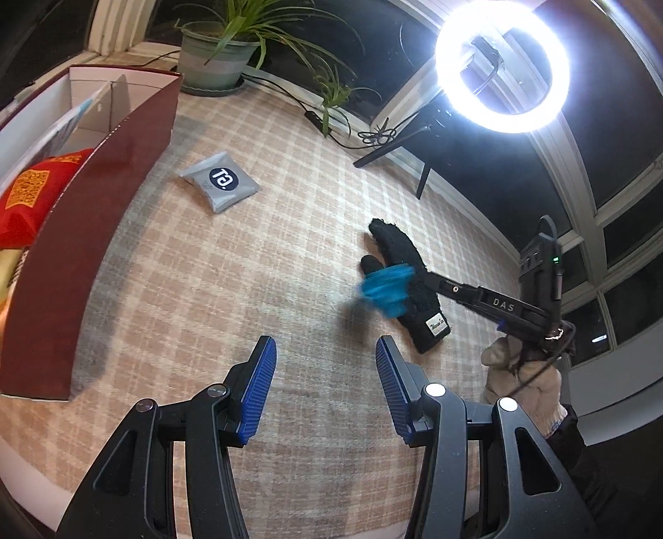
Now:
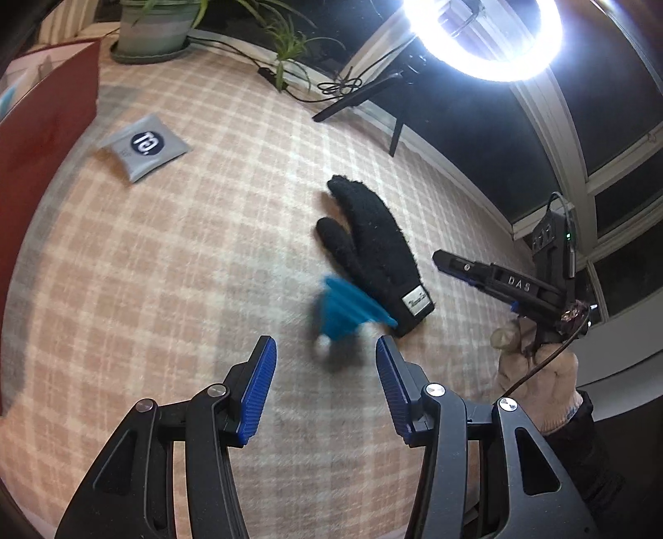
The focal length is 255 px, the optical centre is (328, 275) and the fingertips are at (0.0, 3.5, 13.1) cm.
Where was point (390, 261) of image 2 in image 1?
[416, 292]
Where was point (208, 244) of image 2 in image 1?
[281, 271]
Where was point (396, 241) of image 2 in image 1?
[422, 275]
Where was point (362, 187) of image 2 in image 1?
[395, 229]
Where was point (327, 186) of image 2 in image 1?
[368, 228]
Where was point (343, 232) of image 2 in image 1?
[381, 268]
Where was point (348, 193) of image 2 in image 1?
[384, 235]
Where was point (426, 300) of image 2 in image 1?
[443, 325]
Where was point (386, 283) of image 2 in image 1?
[413, 309]
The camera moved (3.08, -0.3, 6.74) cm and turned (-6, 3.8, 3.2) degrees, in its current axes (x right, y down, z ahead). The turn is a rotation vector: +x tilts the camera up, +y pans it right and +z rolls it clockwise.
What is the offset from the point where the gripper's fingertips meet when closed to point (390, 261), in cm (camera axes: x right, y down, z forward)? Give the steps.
Match in image 1: (416, 292)
Lens distortion: small
Without the rotation = (416, 292) rotated by (6, -3.8, -3.2) degrees = (397, 261)
Shift in x = 397 − 390 = 7 px, too small to triangulate
Estimated depth ≈ 27.6 cm
Right of the camera = (x − centre x) × depth ÷ focal length = (390 − 328) × 27.6 ÷ 255 = 6.7 cm
Down from the camera = (y − centre y) × depth ÷ focal length = (261 − 275) × 27.6 ÷ 255 = -1.5 cm
Offset = (right, down, depth) − fingertips = (6.7, -1.5, 27.6) − (0.0, 3.5, 13.1) = (6.7, -5.0, 14.5) cm
Between the fingers? no
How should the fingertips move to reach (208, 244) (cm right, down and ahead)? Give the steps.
Match in image 1: (281, 271)
Lens distortion: too large to triangulate
Estimated depth ≈ 19.0 cm
Right of the camera ≈ -9.8 cm
Down from the camera ≈ -2.6 cm
Offset = (right, down, depth) − fingertips = (-9.8, -2.6, 19.0) − (0.0, 3.5, 13.1) = (-9.8, -6.1, 5.9) cm
Between the fingers? no
